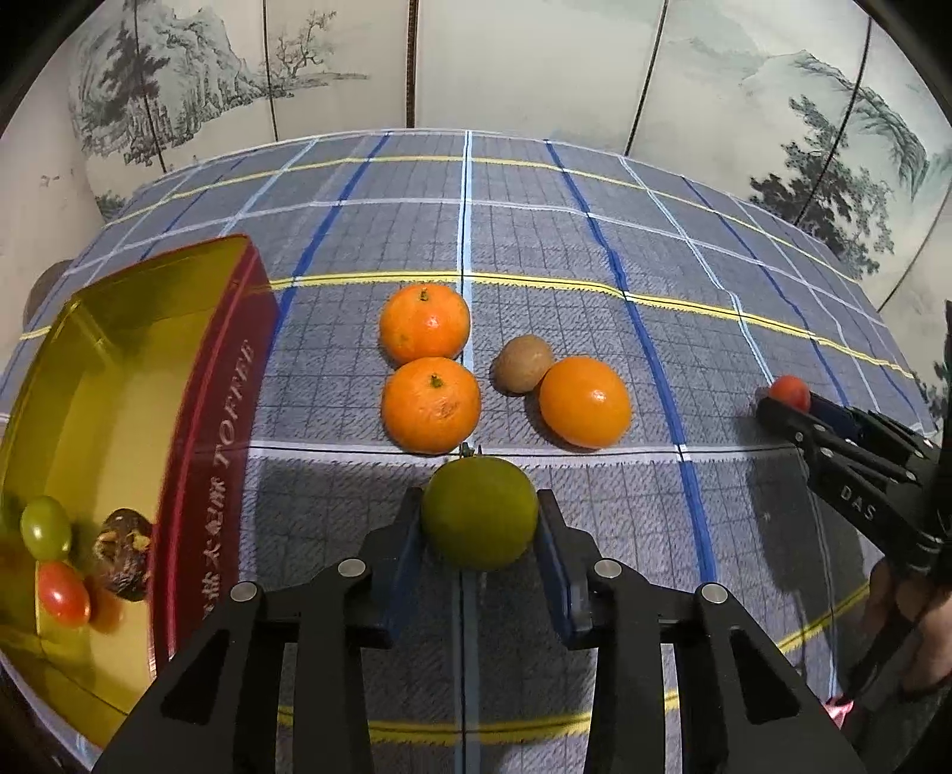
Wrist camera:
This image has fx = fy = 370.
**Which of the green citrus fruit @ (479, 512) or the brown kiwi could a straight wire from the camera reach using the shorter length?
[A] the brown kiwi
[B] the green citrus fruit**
[B] the green citrus fruit

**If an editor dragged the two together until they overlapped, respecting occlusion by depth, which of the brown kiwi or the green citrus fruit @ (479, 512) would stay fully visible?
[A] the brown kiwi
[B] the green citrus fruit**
[B] the green citrus fruit

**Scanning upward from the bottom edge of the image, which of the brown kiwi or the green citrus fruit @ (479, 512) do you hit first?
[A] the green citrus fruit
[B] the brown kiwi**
[A] the green citrus fruit

